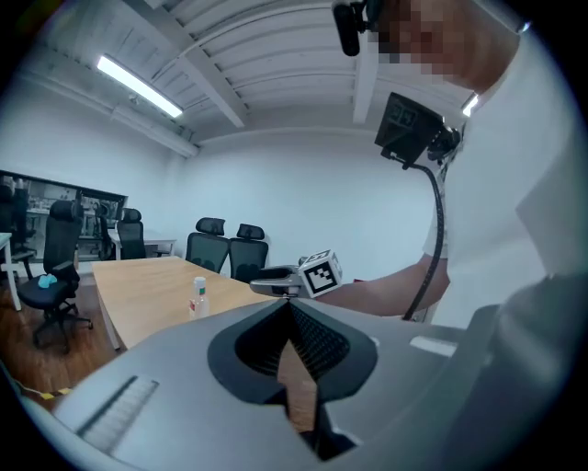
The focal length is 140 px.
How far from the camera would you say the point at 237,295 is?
2.225ft

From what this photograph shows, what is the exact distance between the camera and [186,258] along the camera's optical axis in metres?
1.076

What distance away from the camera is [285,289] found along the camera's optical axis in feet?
0.959

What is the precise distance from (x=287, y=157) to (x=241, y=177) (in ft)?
2.123

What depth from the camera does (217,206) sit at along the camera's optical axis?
5.742 feet

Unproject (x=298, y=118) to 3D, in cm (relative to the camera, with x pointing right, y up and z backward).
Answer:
(5.7, 143.5, -142.5)

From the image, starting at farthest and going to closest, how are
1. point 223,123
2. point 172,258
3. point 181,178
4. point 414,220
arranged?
point 181,178, point 223,123, point 414,220, point 172,258

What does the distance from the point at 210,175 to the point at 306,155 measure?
144.7 cm

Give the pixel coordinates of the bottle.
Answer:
(197, 299)

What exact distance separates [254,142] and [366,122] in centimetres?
142.4

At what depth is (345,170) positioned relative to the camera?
1.351 meters

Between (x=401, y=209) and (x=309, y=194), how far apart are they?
3.239ft

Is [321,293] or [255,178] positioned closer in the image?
[321,293]

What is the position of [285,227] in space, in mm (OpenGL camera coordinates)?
(-90, 67, -1494)

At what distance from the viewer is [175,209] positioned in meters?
1.997

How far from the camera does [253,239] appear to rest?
1.417 meters

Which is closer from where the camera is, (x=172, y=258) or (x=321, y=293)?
(x=321, y=293)

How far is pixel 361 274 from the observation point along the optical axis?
1290mm
